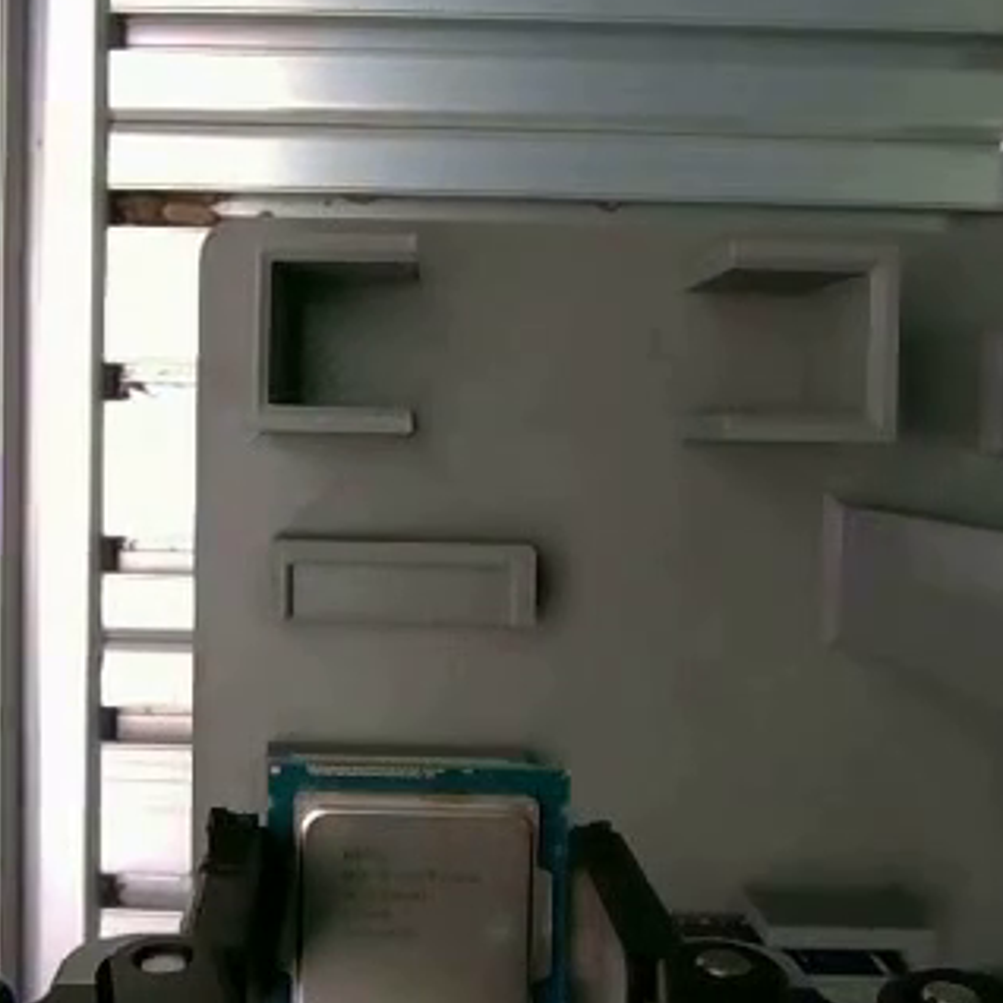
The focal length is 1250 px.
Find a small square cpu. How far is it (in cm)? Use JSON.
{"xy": [421, 928], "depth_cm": 15.4}
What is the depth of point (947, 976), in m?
0.110
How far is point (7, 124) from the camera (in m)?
0.283
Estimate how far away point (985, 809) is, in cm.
28.3
